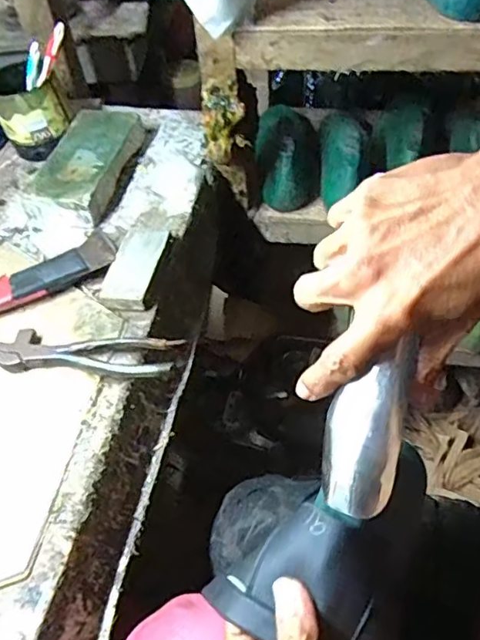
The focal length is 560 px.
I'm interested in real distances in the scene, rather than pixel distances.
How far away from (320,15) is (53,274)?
401 mm

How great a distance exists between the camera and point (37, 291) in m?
0.578

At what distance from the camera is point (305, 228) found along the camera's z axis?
78.5 cm

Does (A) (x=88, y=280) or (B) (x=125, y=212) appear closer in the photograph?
(A) (x=88, y=280)

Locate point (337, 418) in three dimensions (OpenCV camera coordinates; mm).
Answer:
(60, 61, 343)

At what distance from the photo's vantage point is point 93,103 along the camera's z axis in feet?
2.717

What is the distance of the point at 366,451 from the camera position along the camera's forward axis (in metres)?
0.325

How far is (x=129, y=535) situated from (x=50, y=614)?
0.089 m

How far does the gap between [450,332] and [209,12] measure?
440 mm

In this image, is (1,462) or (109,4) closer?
(1,462)

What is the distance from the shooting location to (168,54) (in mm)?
1324

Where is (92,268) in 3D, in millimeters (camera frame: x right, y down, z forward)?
(-155, -54, 587)

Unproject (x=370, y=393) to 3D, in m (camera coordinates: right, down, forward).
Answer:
(0.077, 0.043, 0.327)

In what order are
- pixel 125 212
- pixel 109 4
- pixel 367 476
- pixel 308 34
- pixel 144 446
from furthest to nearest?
pixel 109 4, pixel 125 212, pixel 308 34, pixel 144 446, pixel 367 476

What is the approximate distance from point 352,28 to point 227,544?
536 mm

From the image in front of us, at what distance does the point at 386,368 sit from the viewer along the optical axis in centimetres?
32.3

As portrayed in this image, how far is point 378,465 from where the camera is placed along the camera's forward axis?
32.3 centimetres

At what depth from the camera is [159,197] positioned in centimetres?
68.2

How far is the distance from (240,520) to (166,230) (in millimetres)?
318

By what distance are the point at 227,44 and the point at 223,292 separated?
37.0cm

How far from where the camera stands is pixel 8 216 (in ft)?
2.245

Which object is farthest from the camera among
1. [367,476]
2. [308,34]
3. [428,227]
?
[308,34]

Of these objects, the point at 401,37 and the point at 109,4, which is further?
the point at 109,4
